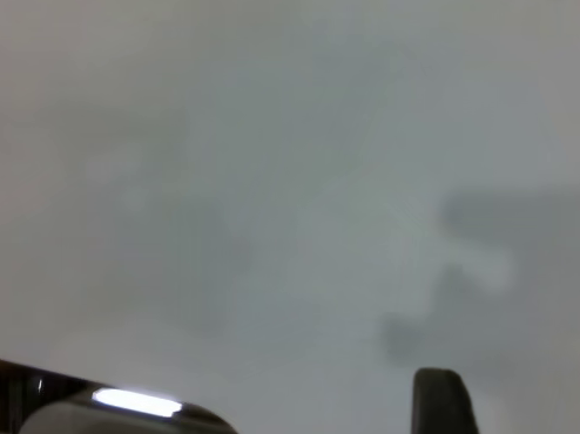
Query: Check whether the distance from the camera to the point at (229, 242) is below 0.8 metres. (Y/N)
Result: Y
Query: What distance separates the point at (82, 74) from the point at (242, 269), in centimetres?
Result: 15.0 centimetres
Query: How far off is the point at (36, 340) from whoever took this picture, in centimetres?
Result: 42.5 centimetres
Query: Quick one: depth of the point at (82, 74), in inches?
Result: 16.8 inches
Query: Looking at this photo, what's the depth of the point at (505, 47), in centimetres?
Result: 38.5 centimetres
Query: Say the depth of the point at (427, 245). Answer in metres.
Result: 0.387 metres
